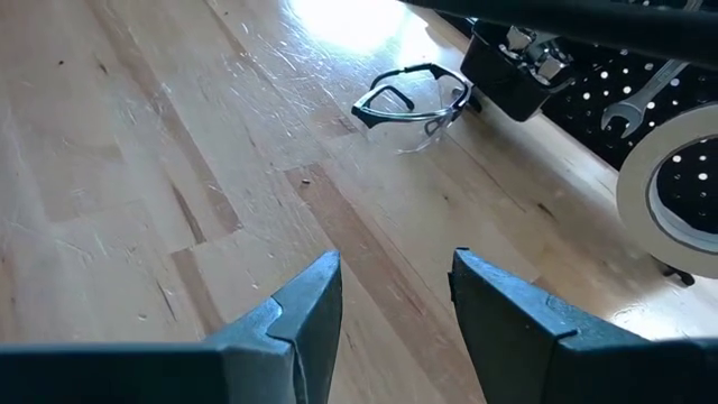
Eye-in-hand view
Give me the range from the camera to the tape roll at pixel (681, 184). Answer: The tape roll at pixel (681, 184) sits about 34.7cm away.
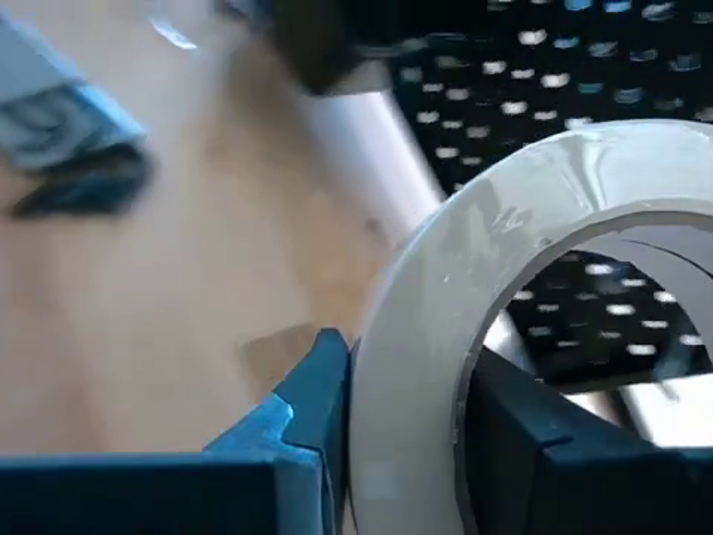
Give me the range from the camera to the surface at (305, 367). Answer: The surface at (305, 367) sits about 8.4cm away.
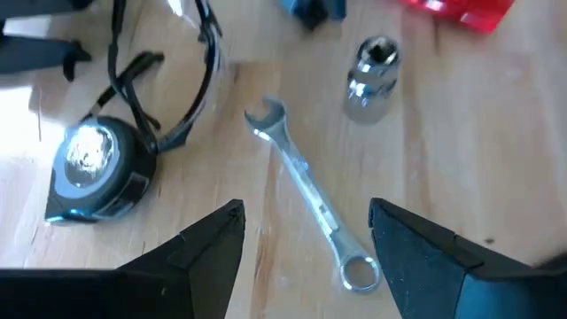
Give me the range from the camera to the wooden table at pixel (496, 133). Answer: The wooden table at pixel (496, 133) sits about 18.1cm away.
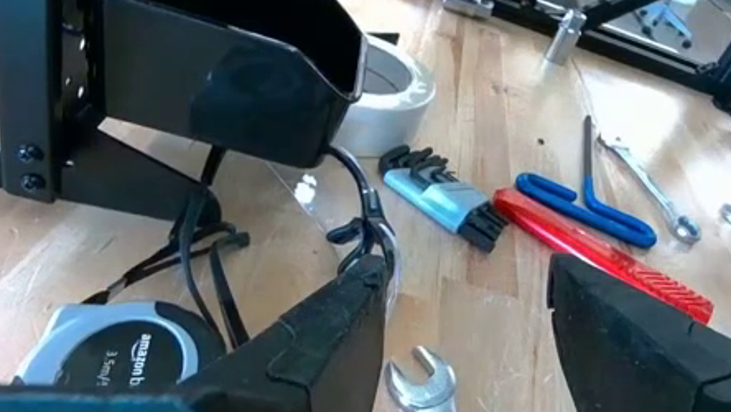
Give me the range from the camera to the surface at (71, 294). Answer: The surface at (71, 294) sits about 22.3cm away.
